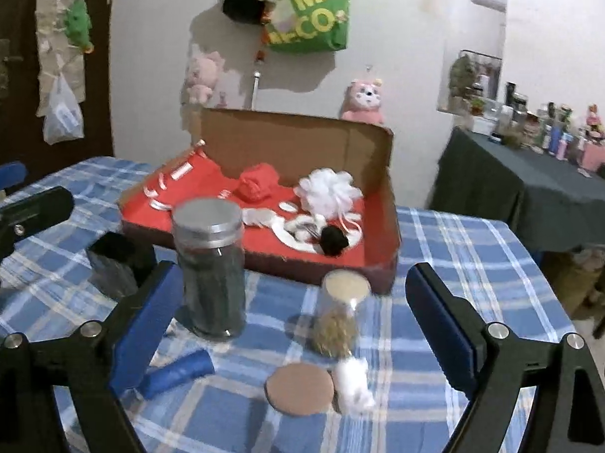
**Question:** If you rotated the image a half turn, which side of the white fluffy wad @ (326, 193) would the tall dark-filled jar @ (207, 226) be on, right or left?
**Answer:** right

**Question:** After the tall dark-filled jar and the white fluffy wad trade places, the tall dark-filled jar ends up on which side of where it started in the image, left or right?
**Answer:** right

**Question:** If the goal is to get the blue roll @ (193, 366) farther from the photo's vertical midline, should I tap its right or left side?
**Answer:** right

**Question:** Pushing the tan disc in a straight line until it touches the blue roll: which way does the tan disc travel in the camera's view, left or right?
**Answer:** left

**Question:** Moving straight at a fixed speed, which of the white fluffy wad or the tan disc would take the camera more seconds to touch?
**Answer:** the white fluffy wad

